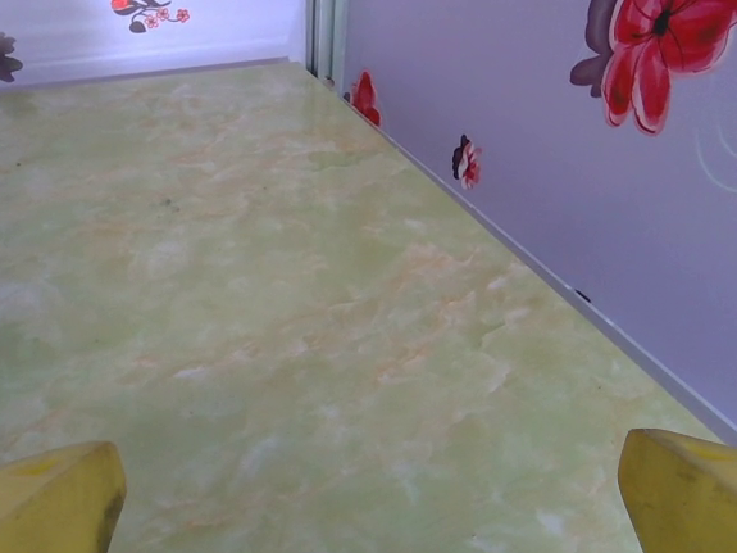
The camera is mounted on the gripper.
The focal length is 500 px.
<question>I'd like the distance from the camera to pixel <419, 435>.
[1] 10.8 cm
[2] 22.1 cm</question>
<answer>[2]</answer>
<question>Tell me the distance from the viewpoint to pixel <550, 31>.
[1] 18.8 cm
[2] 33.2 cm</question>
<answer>[2]</answer>
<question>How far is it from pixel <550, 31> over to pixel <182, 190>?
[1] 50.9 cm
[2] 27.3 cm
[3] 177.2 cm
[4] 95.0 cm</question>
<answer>[2]</answer>
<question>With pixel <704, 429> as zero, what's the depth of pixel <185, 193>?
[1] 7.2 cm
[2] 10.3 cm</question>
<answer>[2]</answer>
